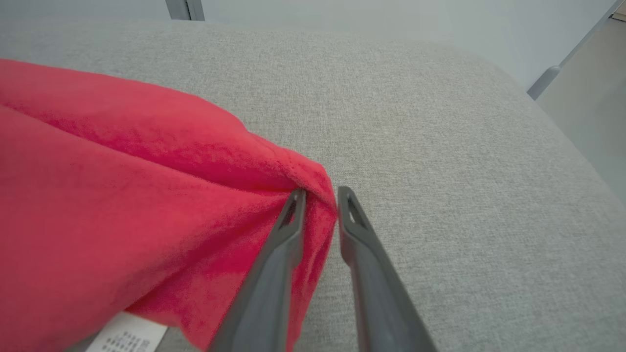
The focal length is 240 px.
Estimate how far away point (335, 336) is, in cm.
11.2
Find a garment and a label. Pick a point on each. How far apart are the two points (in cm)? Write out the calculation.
Garment: pixel (122, 195), depth: about 11.0 cm
Label: pixel (129, 337), depth: about 10.0 cm
Difference across the image: about 6.1 cm
Depth difference = 11.0 - 10.0 = 1.0 cm
Distance = sqrt(difference across the image^2 + depth difference^2) = sqrt(6.1^2 + 1.0^2) = 6.2 cm
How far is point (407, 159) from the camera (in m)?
0.18
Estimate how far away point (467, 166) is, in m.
0.18
